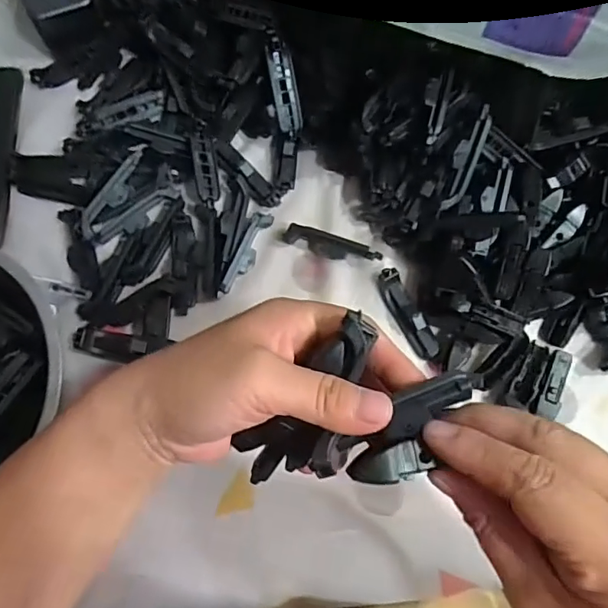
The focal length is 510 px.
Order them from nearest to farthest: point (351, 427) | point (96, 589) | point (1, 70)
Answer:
point (351, 427) → point (96, 589) → point (1, 70)

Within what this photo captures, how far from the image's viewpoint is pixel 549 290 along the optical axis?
36.7cm

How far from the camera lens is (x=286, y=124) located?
399 millimetres

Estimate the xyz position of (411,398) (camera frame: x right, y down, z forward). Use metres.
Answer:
(0.044, 0.039, 0.207)

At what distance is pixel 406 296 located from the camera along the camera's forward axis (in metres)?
0.379

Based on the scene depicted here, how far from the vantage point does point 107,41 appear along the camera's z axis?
432mm

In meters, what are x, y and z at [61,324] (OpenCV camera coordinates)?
(-0.170, 0.014, 0.356)

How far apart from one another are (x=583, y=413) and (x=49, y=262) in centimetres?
40.1

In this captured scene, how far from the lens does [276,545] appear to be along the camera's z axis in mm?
336

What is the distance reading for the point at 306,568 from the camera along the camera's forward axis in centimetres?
33.1

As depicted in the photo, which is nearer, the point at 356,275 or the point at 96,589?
the point at 96,589

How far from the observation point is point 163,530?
12.91 inches

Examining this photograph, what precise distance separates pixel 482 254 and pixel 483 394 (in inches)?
3.92

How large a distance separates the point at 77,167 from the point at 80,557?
0.981ft

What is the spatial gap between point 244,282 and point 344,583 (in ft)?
0.707

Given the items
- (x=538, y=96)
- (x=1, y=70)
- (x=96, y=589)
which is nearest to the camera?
(x=96, y=589)

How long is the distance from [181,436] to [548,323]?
0.288m

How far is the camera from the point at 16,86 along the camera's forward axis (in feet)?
1.409

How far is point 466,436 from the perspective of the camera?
0.611 feet

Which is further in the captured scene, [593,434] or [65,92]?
[65,92]

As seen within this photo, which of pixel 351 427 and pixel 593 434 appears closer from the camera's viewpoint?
pixel 351 427

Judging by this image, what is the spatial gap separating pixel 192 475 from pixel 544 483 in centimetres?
23.7

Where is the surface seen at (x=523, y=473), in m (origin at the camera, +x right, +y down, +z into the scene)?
(0.073, 0.056, 0.168)
